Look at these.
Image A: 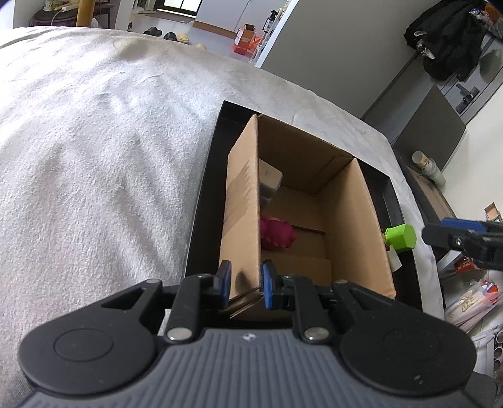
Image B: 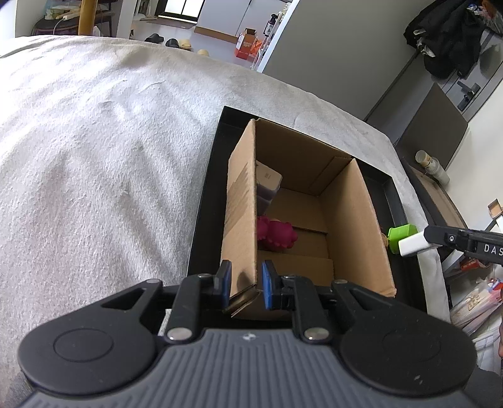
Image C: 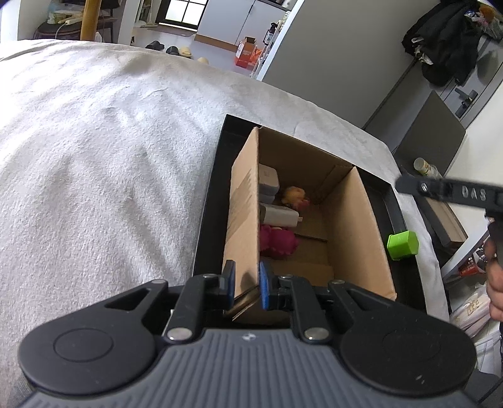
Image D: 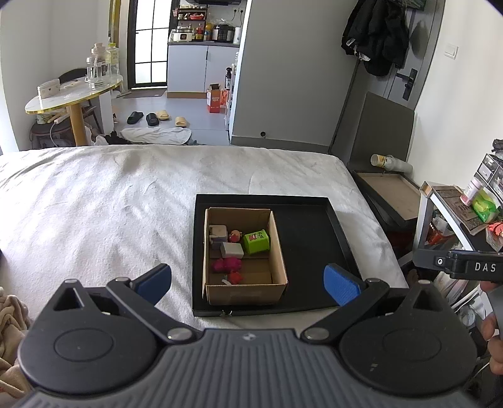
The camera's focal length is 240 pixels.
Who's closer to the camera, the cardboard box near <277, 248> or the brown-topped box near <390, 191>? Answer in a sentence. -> Of the cardboard box near <277, 248> and the brown-topped box near <390, 191>, the shallower in depth is the cardboard box.
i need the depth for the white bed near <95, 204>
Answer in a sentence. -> The camera depth at the white bed near <95, 204> is 24.5 inches.
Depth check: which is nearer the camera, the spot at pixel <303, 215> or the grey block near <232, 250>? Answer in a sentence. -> Between the spot at pixel <303, 215> and the grey block near <232, 250>, the one closer to the camera is the grey block near <232, 250>.
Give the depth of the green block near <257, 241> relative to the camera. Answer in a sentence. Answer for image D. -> The camera's distance to the green block near <257, 241> comes out to 20.8 inches.
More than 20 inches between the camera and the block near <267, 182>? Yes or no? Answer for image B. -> no
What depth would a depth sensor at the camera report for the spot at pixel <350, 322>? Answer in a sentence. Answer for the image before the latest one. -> From the look of it, the spot at pixel <350, 322> is 2.5 inches from the camera.
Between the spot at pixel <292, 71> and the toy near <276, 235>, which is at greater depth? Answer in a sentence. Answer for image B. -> When the spot at pixel <292, 71> and the toy near <276, 235> are compared by camera distance, the farther is the spot at pixel <292, 71>.
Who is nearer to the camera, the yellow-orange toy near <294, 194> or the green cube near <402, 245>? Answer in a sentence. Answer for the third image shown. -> Comparing how far the yellow-orange toy near <294, 194> and the green cube near <402, 245> are from the camera, the nearer is the yellow-orange toy.
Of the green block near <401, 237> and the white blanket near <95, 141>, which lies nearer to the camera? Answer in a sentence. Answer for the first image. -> Weighing the green block near <401, 237> against the white blanket near <95, 141> for camera distance, the nearer is the white blanket.
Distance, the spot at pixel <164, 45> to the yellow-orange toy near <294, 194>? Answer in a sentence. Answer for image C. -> A string stretched from the spot at pixel <164, 45> to the yellow-orange toy near <294, 194> would measure 88.1 inches.
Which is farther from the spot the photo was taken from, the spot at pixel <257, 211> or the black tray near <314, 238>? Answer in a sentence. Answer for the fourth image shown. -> When the spot at pixel <257, 211> and the black tray near <314, 238> are compared by camera distance, the farther is the black tray near <314, 238>.
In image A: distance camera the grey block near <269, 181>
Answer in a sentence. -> The camera sees the grey block near <269, 181> at a depth of 10.3 inches.
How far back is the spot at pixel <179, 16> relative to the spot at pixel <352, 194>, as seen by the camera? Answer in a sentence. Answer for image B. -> Along the optical axis, the spot at pixel <179, 16> lies beyond the spot at pixel <352, 194> by 76.5 inches.
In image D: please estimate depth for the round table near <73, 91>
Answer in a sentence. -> The picture puts the round table near <73, 91> at a depth of 30.1 inches.
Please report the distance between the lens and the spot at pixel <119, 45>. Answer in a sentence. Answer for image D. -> The spot at pixel <119, 45> has a depth from the camera of 90.8 inches.
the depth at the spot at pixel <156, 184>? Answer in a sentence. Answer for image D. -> The picture puts the spot at pixel <156, 184> at a depth of 29.0 inches.
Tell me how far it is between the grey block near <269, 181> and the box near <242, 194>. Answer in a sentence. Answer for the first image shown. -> Measured in 3D, the distance from the grey block near <269, 181> to the box near <242, 194> is 2.9 inches.
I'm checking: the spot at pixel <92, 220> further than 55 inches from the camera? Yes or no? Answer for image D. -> no
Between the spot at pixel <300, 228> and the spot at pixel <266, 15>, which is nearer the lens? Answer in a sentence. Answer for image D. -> Checking the spot at pixel <266, 15> against the spot at pixel <300, 228>, the one with less depth is the spot at pixel <300, 228>.
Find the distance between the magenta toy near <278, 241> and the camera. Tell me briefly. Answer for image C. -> The depth of the magenta toy near <278, 241> is 10.0 inches.
